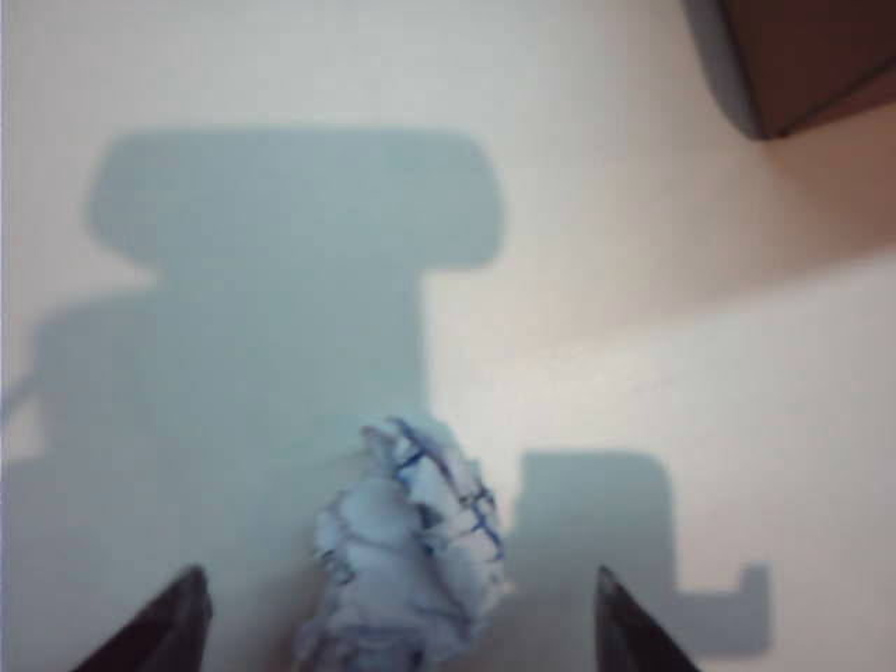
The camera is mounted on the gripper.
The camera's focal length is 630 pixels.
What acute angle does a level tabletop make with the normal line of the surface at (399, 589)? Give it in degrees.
63
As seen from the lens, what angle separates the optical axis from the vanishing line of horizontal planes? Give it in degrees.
87
